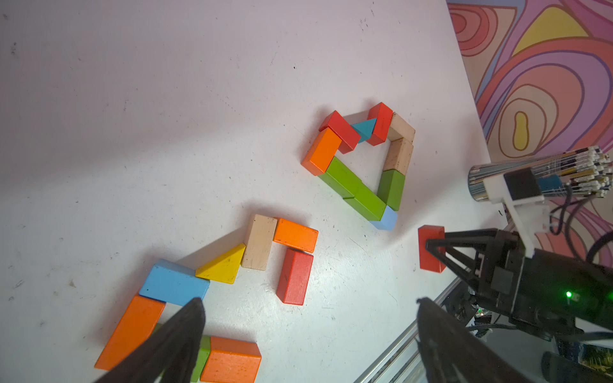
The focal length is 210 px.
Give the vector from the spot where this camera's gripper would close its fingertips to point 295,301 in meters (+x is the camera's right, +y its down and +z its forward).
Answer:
(-0.015, 0.085, 0.178)

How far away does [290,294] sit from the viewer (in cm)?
27.1

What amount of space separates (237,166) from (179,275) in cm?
13.3

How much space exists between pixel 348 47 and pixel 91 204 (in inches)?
16.60

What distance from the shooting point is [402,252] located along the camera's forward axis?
40.0 centimetres

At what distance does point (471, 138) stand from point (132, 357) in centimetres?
67.5

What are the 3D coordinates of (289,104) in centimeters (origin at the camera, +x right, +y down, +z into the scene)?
(-2.8, -11.9, 32.5)

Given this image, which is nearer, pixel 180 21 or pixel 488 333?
pixel 180 21

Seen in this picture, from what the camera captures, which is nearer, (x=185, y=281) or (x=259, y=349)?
(x=185, y=281)

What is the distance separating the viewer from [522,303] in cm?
24.0

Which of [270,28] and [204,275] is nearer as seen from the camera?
[204,275]

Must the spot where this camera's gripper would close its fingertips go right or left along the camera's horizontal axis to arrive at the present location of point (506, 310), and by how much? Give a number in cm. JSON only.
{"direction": "right", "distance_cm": 22.3}

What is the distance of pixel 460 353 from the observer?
68 mm

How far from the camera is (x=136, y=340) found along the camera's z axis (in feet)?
0.66

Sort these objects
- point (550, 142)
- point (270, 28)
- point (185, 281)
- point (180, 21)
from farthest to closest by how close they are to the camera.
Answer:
point (550, 142) → point (270, 28) → point (180, 21) → point (185, 281)

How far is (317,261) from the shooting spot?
1.060 feet

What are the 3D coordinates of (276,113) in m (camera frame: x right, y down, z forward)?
(-0.046, -0.102, 0.314)

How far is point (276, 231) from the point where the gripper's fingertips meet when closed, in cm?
17.9

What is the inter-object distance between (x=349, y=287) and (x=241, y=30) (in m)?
0.39

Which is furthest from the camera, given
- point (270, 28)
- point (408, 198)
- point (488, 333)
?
point (488, 333)

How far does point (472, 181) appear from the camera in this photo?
0.50 m

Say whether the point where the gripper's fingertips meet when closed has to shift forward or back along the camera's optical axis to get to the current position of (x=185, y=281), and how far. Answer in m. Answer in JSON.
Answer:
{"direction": "forward", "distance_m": 0.128}

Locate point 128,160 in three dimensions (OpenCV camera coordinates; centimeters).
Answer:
(-19.6, -2.9, 23.4)

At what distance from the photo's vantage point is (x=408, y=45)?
1.508 feet

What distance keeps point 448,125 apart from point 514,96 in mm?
224

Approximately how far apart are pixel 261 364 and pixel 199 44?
1.296 feet

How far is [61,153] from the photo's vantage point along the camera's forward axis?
21.2 cm
